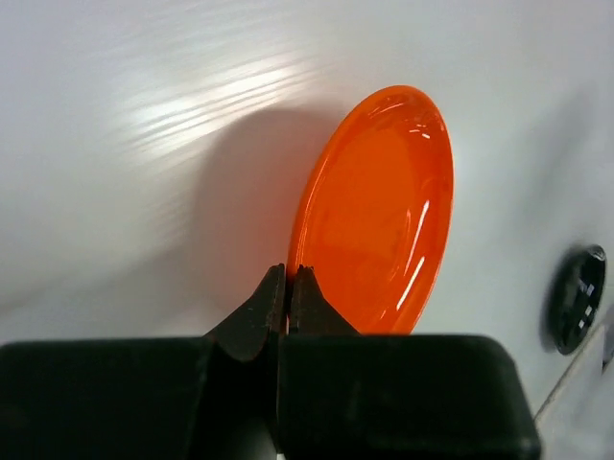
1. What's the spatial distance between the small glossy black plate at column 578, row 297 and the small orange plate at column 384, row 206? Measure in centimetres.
43.6
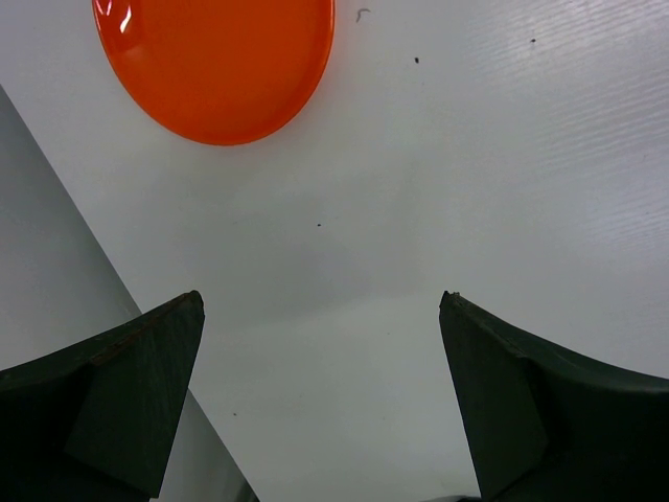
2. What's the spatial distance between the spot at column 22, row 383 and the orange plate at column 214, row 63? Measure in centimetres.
23.3
